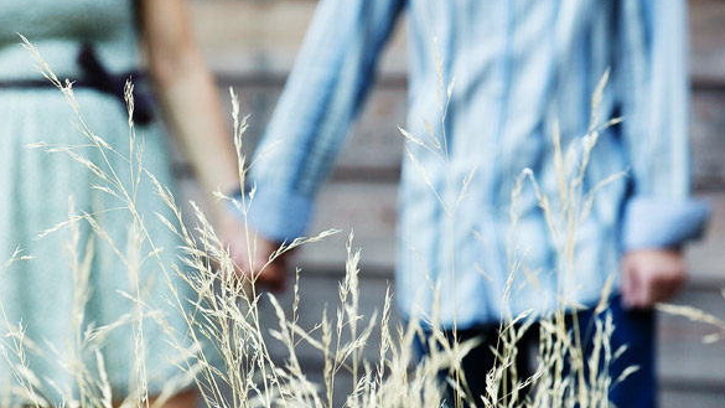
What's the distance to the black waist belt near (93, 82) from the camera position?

Approximately 220 cm.

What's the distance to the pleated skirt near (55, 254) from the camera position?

Approximately 224 cm.

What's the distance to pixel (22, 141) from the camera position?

Approximately 221 cm.

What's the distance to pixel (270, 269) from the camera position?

Approximately 223 cm.

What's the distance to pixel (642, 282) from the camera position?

Approximately 210 cm.

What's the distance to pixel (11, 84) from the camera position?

Approximately 221 cm.

